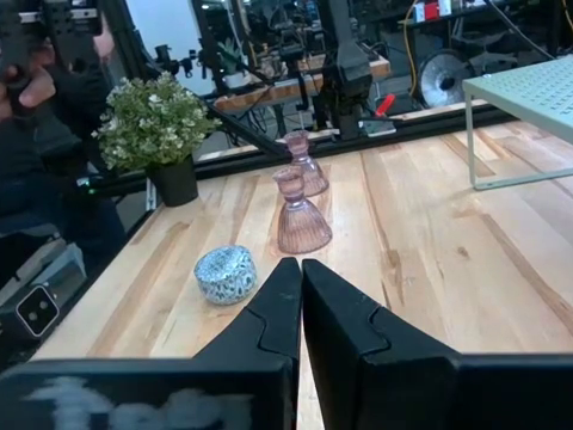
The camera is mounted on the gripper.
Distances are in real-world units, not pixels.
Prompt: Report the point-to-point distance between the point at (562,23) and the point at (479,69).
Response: about 1264 millimeters

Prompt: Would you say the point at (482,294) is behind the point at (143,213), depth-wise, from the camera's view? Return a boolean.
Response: false

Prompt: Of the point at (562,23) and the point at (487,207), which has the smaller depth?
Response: the point at (487,207)

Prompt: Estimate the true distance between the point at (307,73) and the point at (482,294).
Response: about 1543 millimeters

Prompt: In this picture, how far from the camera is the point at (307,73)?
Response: about 1718 millimeters

